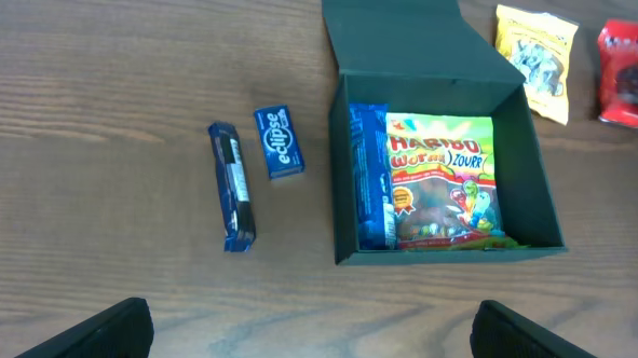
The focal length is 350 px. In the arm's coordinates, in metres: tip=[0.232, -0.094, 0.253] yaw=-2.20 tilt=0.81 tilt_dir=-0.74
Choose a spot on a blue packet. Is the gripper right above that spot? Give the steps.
Blue packet: at (367, 114)
Where the gripper would land: (273, 319)
Error right in the picture ≈ 0.090 m
Error up in the picture ≈ 0.210 m
Picture right, in the arm's axes = (cos(yaw), sin(yaw)) = (cos(-2.20), sin(-2.20)) = (-0.589, -0.808)
Picture up, in the arm's axes = (-sin(yaw), cos(yaw)) = (0.808, -0.589)
Move = error right * picture right + error up * picture up = 0.090 * (-0.589, -0.808) + 0.210 * (0.808, -0.589) = (0.117, -0.196) m
Target = tip + move = (0.232, -0.094) + (0.117, -0.196) = (0.349, -0.290) m
Distance to move = sqrt(0.117^2 + (-0.196)^2) = 0.228 m
Lined up (within 0.02 m)? 0.228 >= 0.02, so no
